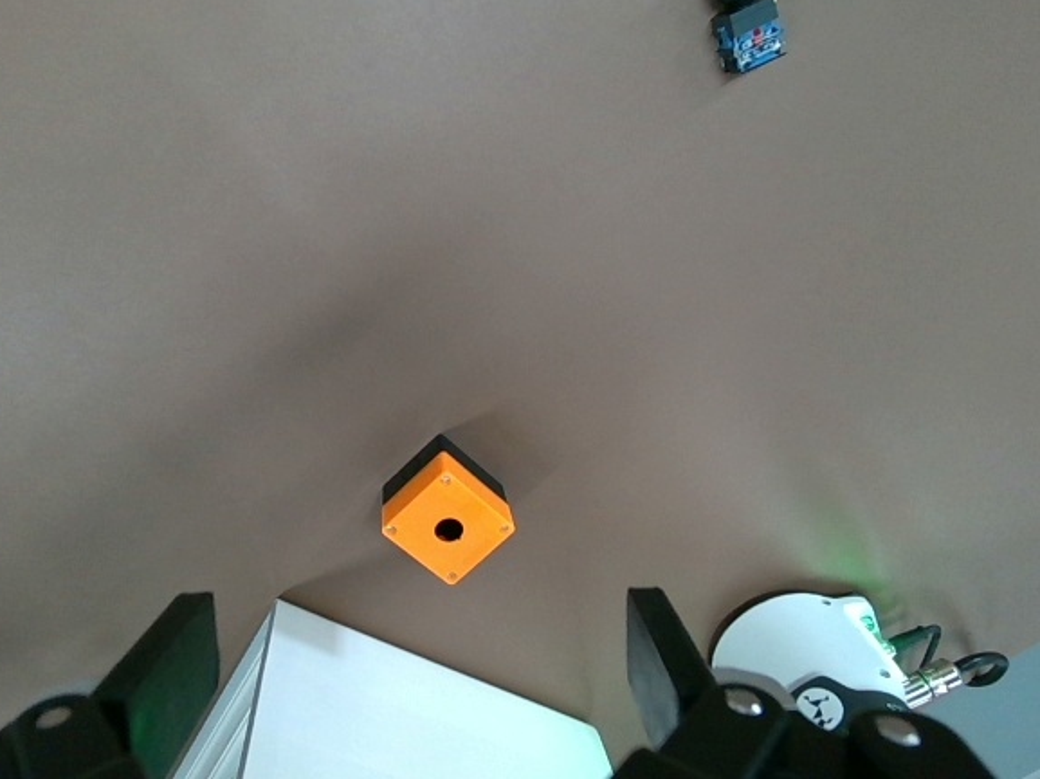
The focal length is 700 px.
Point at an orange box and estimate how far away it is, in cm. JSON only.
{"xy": [446, 507], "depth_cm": 52.2}
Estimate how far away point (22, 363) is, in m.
0.516
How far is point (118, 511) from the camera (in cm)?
56.5
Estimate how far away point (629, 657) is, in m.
0.146
